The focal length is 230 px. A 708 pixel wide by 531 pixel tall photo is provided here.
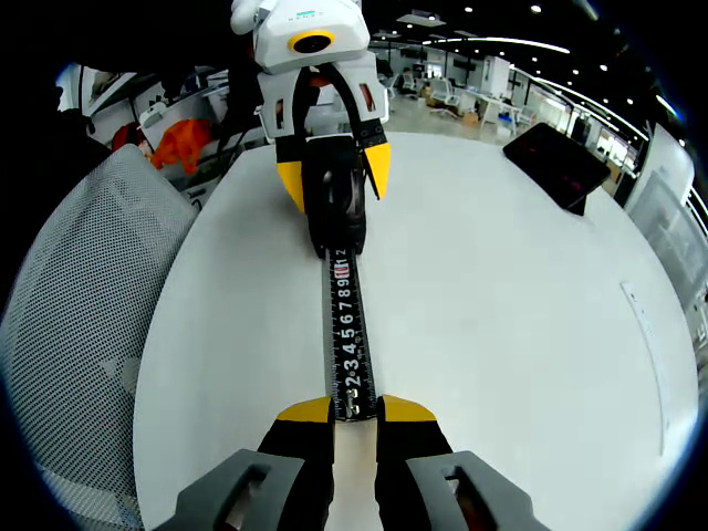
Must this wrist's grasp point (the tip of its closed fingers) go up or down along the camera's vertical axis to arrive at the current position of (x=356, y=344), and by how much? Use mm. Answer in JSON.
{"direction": "up", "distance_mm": 24}

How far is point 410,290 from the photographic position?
0.18m

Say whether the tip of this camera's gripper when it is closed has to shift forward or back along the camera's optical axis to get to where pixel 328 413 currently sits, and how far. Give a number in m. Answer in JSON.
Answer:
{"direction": "back", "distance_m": 0.040}

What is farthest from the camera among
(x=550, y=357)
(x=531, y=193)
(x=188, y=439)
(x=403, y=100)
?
(x=403, y=100)

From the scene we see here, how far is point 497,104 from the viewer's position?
262.2 cm

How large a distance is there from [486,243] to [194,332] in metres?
0.28

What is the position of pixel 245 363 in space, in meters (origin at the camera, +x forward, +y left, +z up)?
(0.143, 0.077, -0.057)

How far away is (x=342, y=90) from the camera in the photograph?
0.472 ft

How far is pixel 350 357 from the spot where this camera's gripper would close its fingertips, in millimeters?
20

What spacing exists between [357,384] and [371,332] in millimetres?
47

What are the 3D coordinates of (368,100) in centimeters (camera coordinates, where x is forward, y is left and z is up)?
(14.5, -1.0, 14.4)

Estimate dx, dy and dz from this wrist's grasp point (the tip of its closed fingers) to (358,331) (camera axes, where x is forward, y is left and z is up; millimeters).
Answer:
(17, 2, 31)

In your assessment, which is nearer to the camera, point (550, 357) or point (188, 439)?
point (188, 439)

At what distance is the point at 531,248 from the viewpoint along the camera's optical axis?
202 millimetres

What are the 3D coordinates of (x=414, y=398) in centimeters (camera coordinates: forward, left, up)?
(12.8, -3.6, -7.2)

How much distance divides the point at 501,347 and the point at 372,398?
0.10m

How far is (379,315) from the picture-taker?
0.17 m

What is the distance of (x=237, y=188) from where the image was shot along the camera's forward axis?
30.3 centimetres

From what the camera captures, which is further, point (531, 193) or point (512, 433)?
point (531, 193)

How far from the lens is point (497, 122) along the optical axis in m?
2.93

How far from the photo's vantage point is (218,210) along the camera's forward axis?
26.8 cm

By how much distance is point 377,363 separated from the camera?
145mm

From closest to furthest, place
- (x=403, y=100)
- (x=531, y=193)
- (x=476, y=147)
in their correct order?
(x=531, y=193) < (x=476, y=147) < (x=403, y=100)

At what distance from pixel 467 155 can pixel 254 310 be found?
43.0 cm

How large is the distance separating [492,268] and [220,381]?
9.46 inches

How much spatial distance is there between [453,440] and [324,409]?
8.6 cm

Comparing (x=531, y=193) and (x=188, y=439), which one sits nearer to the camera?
(x=188, y=439)
